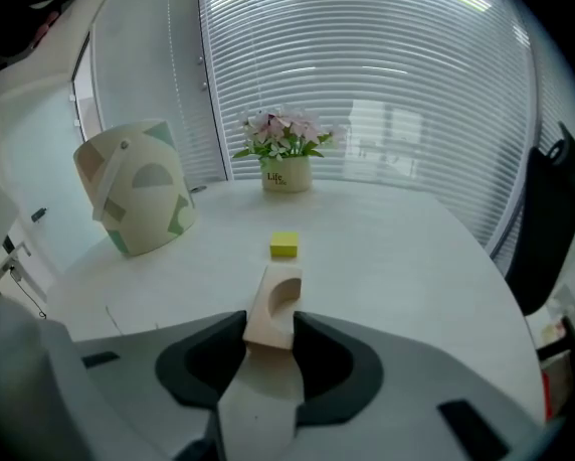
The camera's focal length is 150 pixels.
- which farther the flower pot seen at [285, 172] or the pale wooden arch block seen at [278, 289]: the flower pot
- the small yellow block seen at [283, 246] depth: 0.163 m
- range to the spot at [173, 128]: 0.461 m
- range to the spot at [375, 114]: 0.311 m
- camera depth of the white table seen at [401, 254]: 0.159 m
